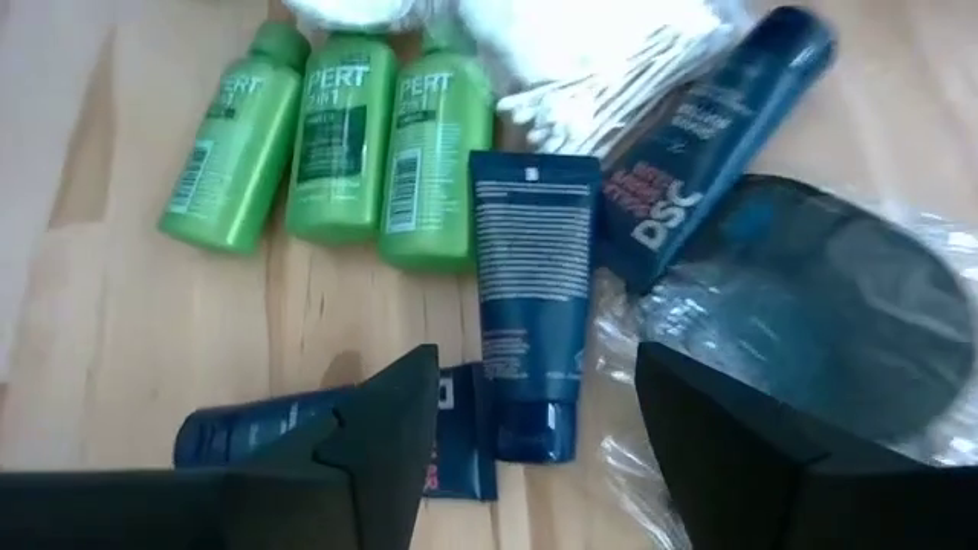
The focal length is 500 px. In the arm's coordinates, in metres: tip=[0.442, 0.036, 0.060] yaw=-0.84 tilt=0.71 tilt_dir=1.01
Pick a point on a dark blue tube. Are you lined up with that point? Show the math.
Dark blue tube: pixel (529, 297)
Spot straight below the gripper: (566, 379)
Offset right in the picture ≈ -0.010 m
Offset up in the picture ≈ 0.024 m
Picture right, in the arm's axes = (cos(yaw), sin(yaw)) = (cos(-0.84), sin(-0.84)) = (0.667, -0.745)
Picture up, in the arm's axes = (-sin(yaw), cos(yaw)) = (0.745, 0.667)
Move = offset right × picture right + offset up × picture up = -0.010 × (0.667, -0.745) + 0.024 × (0.745, 0.667) = (0.011, 0.023) m
Goal = tip + move = (0.442, 0.036) + (0.011, 0.023) = (0.453, 0.059) m
Distance to move = √(0.011² + 0.023²) = 0.025 m
Lined up (within 0.02 m)? 0.025 ≥ 0.02, so no
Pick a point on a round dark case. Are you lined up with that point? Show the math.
Round dark case: pixel (833, 307)
Spot straight below the gripper: (566, 379)
Offset right in the picture ≈ 0.077 m
Offset up in the picture ≈ 0.018 m
Picture right, in the arm's axes = (cos(yaw), sin(yaw)) = (cos(-0.84), sin(-0.84)) = (0.667, -0.745)
Picture up, in the arm's axes = (-sin(yaw), cos(yaw)) = (0.745, 0.667)
Move = offset right × picture right + offset up × picture up = 0.077 × (0.667, -0.745) + 0.018 × (0.745, 0.667) = (0.065, -0.045) m
Goal = tip + move = (0.442, 0.036) + (0.065, -0.045) = (0.507, -0.009) m
Distance to move = √(0.065² + (-0.045)²) = 0.079 m
Lined up (within 0.02 m)? 0.079 ≥ 0.02, so no
